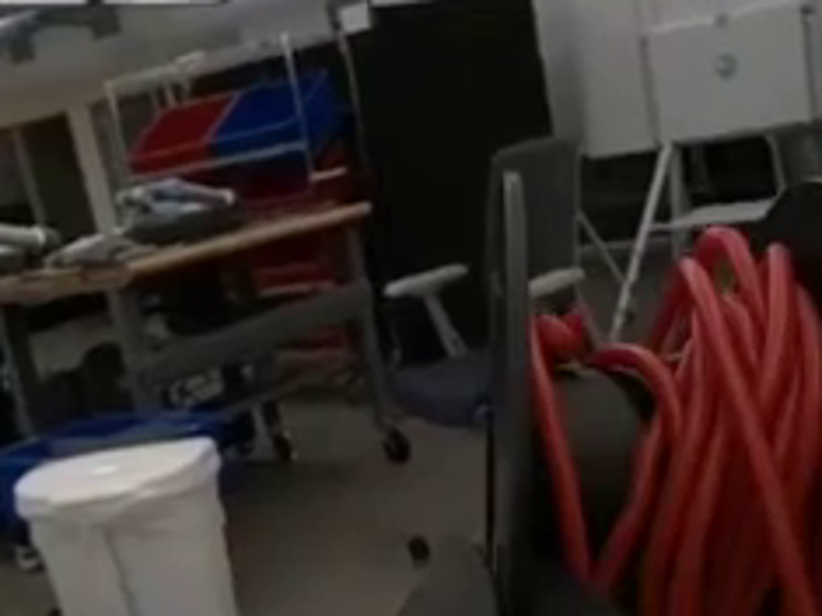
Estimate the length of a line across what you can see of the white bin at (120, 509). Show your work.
Physical span ≈ 38.8 cm
Edges: (56, 601), (229, 574)
Span in the image = √((229 − 56)² + (601 − 574)²) = 175 px
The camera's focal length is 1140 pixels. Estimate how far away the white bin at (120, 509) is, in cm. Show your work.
Distance = focal length × physical span ÷ span in the image = 1140 × 38.8 ÷ 175 = 252.8 cm
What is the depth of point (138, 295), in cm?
355.2
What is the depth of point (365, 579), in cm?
322.9
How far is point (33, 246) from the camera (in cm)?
375.5
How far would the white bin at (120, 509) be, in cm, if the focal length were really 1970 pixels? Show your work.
Distance = focal length × physical span ÷ span in the image = 1970 × 38.8 ÷ 175 = 436.8 cm
